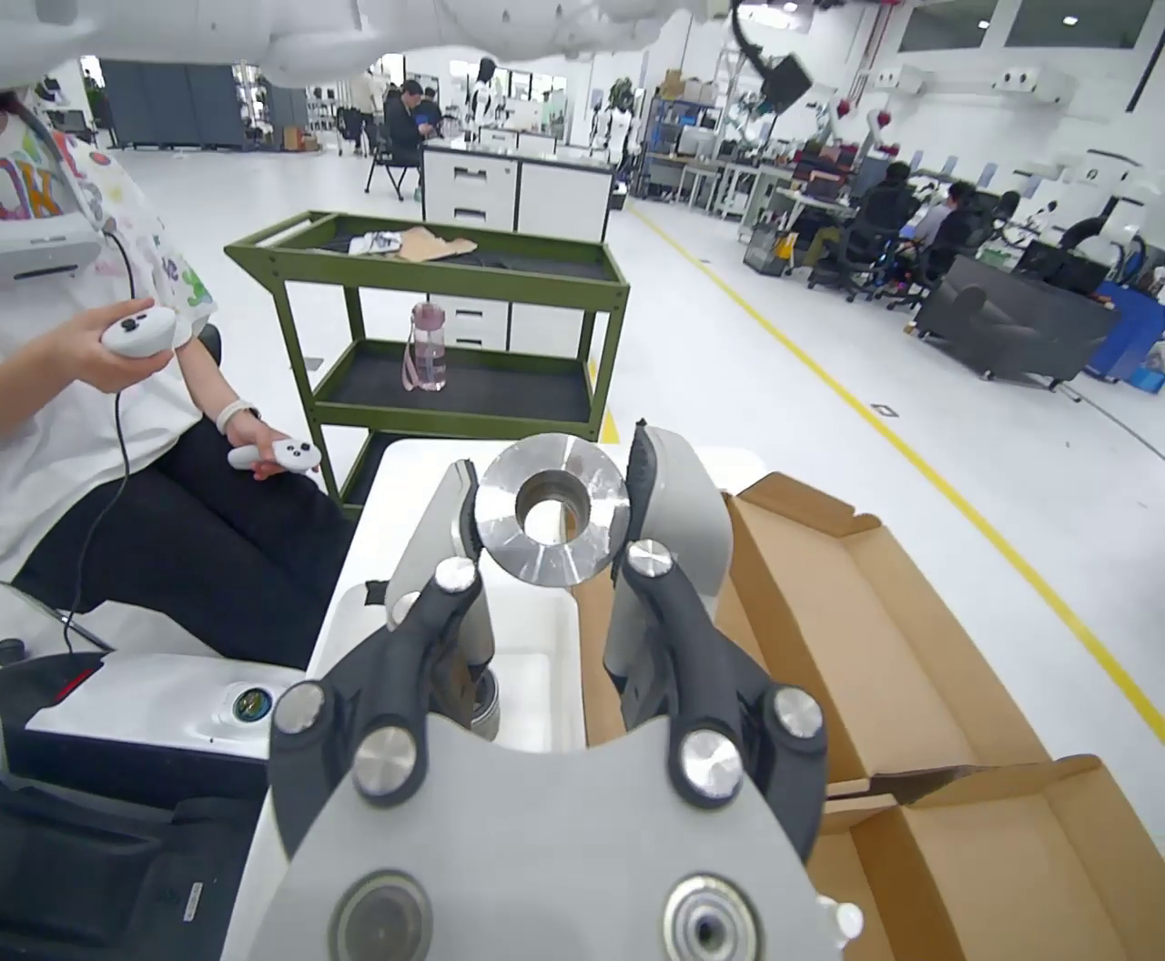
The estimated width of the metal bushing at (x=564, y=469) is 4 cm.
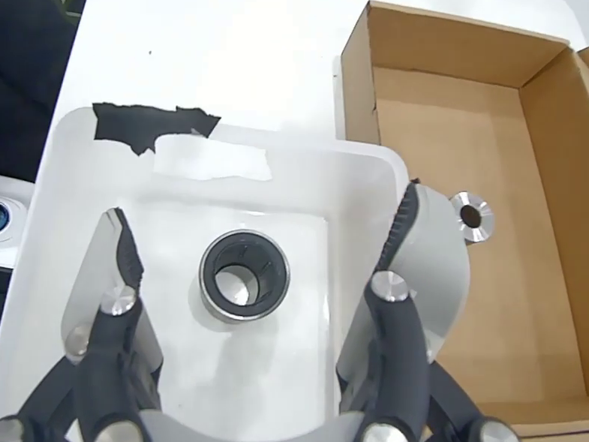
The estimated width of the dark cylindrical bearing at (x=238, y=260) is 5 cm.
